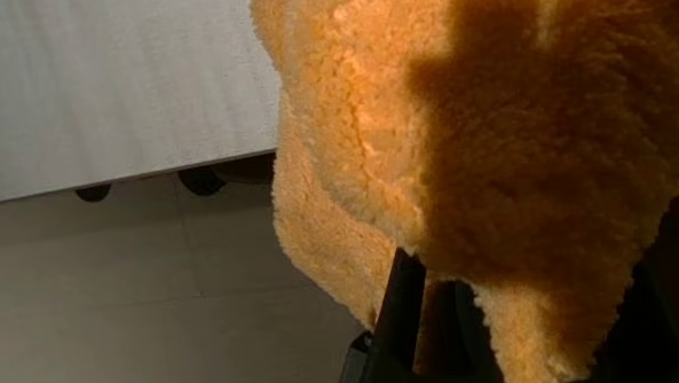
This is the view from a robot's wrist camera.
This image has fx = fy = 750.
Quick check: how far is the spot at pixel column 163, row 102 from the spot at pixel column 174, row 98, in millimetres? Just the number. 4
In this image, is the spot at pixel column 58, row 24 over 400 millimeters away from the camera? No
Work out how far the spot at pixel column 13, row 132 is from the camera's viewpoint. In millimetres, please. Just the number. 228
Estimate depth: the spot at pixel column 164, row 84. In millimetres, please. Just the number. 202
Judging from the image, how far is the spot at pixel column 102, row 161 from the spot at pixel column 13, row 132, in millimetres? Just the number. 32
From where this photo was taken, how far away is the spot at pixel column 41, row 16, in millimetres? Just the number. 215
